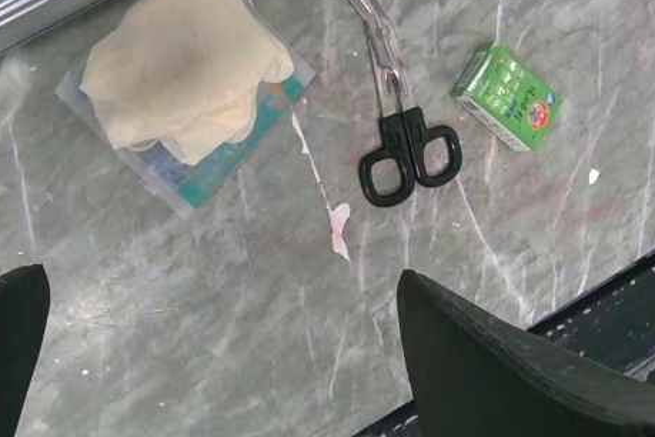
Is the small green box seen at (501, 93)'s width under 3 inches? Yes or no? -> yes
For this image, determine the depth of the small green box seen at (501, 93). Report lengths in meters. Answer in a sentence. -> Measured from the camera, the small green box seen at (501, 93) is 0.327 meters away.
